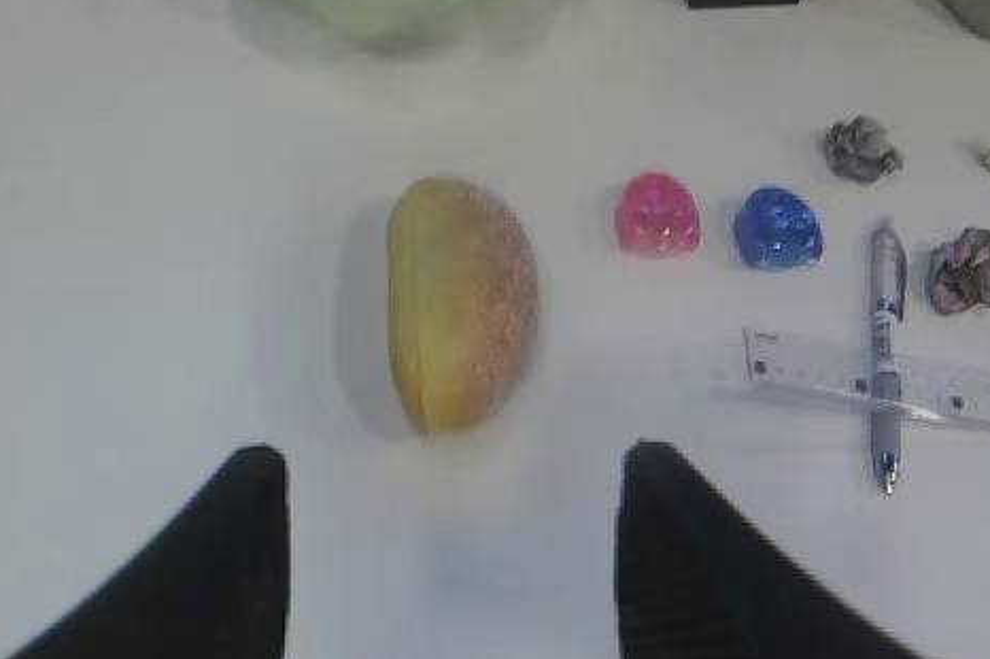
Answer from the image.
Is the bread at column 462, row 302 beyond where the jaws end up after a 22 inches advance along their pointing direction? (Y/N)
=> N.
Give the horizontal offset in the image from the fingertips to the bread at column 462, row 302. Answer in a sentence.
=> It comes to 0.2 inches to the right.
